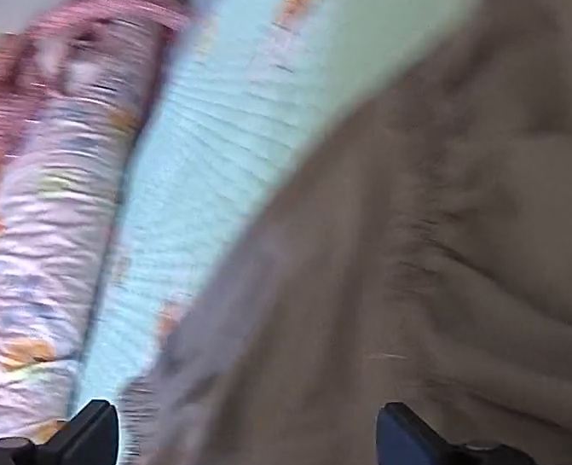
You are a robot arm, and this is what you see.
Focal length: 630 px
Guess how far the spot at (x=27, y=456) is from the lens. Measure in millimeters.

Approximately 91 millimeters

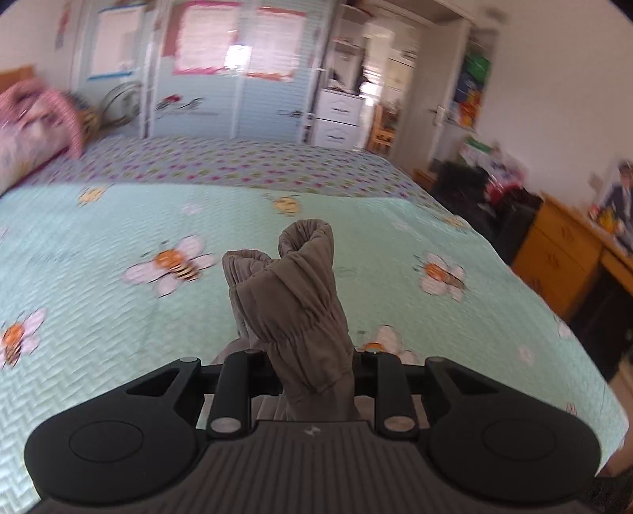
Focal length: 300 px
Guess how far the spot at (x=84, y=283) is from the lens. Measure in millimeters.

Approximately 406 millimeters

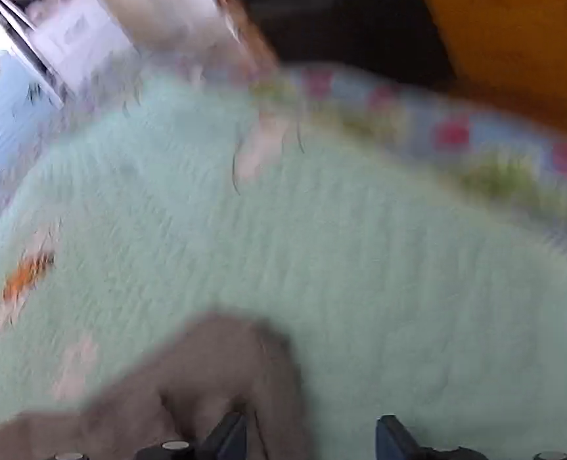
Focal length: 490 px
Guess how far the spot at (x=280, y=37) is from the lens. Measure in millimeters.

Approximately 1481 millimeters

